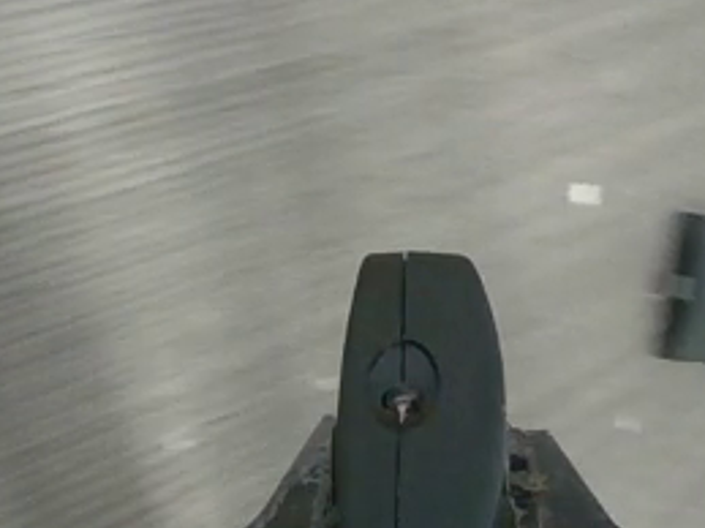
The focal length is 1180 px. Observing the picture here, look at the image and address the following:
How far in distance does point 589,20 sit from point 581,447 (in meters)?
0.10

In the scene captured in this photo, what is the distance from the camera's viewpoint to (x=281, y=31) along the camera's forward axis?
223mm

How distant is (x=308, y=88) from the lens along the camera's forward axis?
8.99 inches

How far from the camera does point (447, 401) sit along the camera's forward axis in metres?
0.10

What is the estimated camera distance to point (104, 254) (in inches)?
8.17

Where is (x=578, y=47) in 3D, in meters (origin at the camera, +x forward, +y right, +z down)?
(0.270, 0.053, -0.050)

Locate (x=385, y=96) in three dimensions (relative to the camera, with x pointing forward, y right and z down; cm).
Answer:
(23.9, 0.7, -3.4)

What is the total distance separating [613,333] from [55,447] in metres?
0.14

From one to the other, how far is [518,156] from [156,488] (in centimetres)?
10.8

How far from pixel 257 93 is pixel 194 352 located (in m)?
0.05

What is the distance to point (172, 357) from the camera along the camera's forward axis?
0.714 feet

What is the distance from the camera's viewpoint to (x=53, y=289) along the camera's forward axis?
0.20m

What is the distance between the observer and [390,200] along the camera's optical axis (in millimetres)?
243

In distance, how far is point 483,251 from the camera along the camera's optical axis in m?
0.26

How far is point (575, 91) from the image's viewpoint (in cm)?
27.1

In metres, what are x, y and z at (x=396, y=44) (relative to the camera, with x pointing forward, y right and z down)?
(0.239, 0.009, -0.044)

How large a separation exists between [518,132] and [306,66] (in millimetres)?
58
